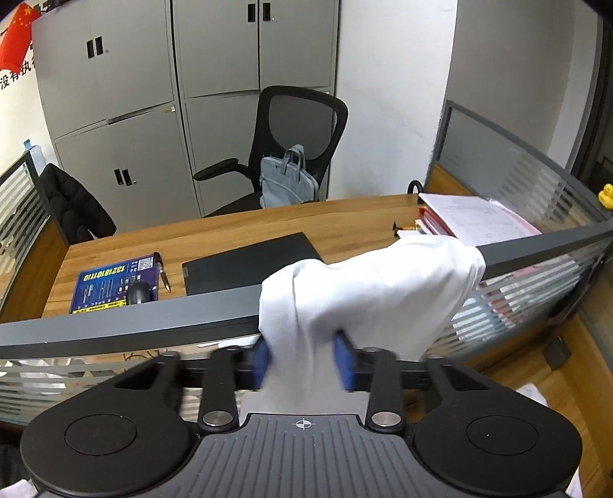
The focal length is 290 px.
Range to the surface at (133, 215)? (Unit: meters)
Looks like 1.470m.
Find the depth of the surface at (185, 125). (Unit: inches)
I'd say 48.9in.
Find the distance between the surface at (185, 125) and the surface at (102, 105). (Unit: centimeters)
About 48.0cm, straight-line.
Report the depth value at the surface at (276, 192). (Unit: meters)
The camera is 1.126m from the surface at (276, 192).
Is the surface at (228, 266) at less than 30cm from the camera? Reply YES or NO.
NO
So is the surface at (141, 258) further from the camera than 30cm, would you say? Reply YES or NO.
YES
